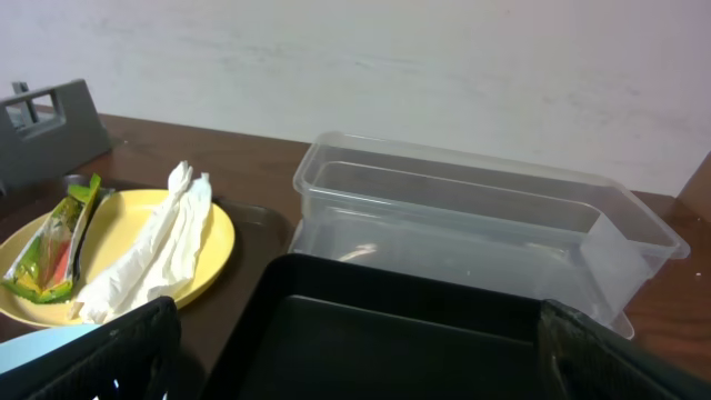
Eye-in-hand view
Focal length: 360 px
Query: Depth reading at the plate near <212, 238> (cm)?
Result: Approximately 35.1 cm
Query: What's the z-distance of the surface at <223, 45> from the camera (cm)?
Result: Approximately 54.7 cm
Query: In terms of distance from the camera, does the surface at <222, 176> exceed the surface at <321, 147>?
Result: Yes
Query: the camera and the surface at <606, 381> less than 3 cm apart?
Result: No
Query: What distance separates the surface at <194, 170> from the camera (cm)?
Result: Approximately 48.8 cm
